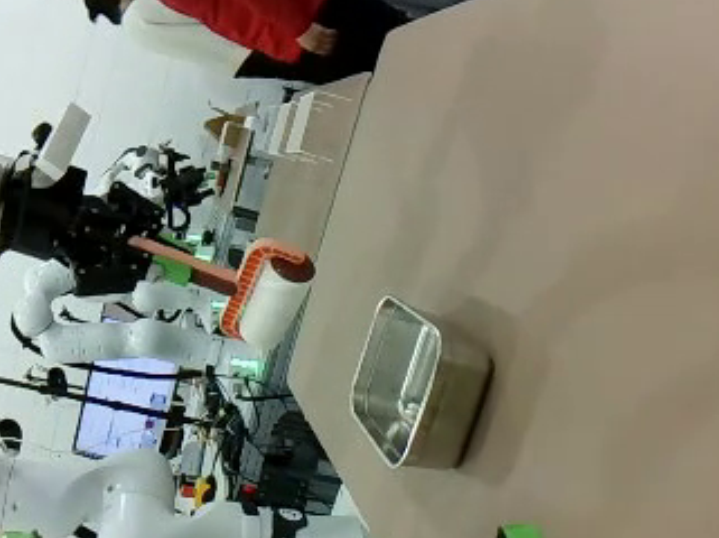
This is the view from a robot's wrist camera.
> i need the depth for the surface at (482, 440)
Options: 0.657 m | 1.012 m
0.657 m
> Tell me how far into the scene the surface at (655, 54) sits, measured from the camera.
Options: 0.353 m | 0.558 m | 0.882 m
0.558 m
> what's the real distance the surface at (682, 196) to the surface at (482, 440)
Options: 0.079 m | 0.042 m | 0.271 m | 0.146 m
0.271 m
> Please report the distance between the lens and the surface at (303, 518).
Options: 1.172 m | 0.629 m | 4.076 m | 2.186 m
1.172 m
